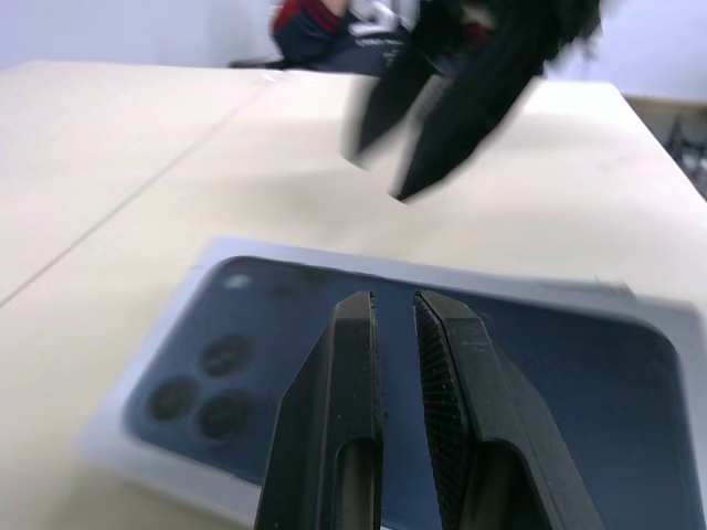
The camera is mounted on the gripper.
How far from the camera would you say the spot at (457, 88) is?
roughly 13.6 cm
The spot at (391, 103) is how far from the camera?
roughly 19.0 cm
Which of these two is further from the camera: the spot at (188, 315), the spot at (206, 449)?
the spot at (188, 315)
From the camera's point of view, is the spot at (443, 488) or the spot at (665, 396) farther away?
the spot at (665, 396)
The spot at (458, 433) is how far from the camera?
roughly 6.2 cm
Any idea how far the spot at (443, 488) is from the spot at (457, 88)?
roughly 11.5 cm
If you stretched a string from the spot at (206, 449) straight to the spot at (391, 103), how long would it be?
roughly 15.3 cm
